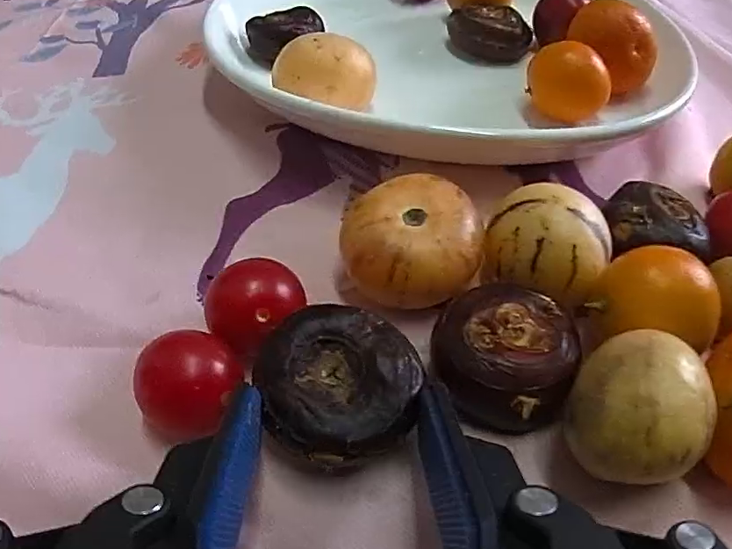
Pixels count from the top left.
Operator: Would the pale yellow fruit located at [325, 71] lead if the dark brown fruit located at [336, 384] and the pale yellow fruit located at [325, 71] got reeled in toward the camera together?
Robot: no
Operator: Suppose a depth sensor's output is colored so far things are bright and near things are dark. Which of the pale yellow fruit located at [325, 71] or the dark brown fruit located at [336, 384] shows up brighter?
Robot: the pale yellow fruit
